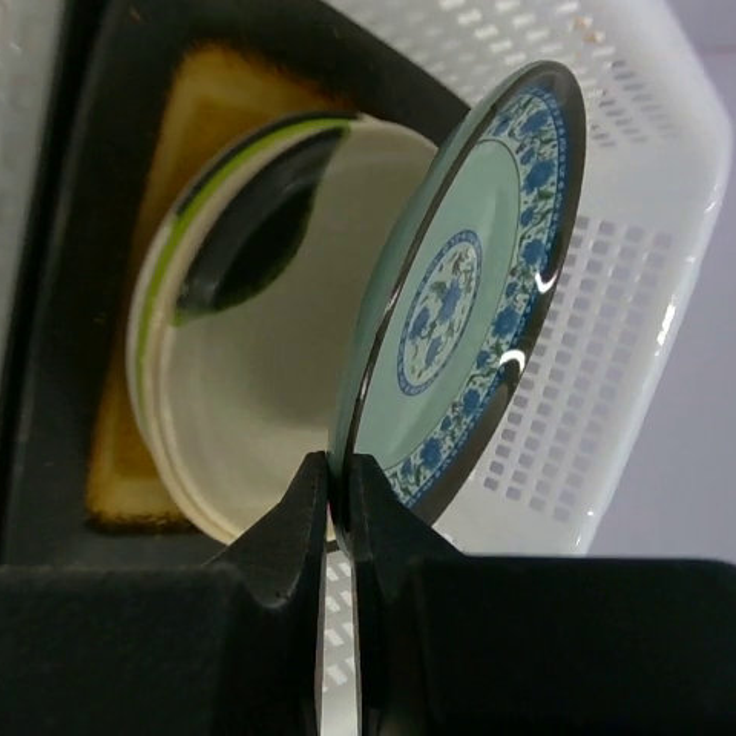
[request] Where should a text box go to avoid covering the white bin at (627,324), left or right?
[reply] left
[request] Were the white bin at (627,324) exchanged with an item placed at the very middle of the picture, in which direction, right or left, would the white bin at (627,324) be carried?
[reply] left
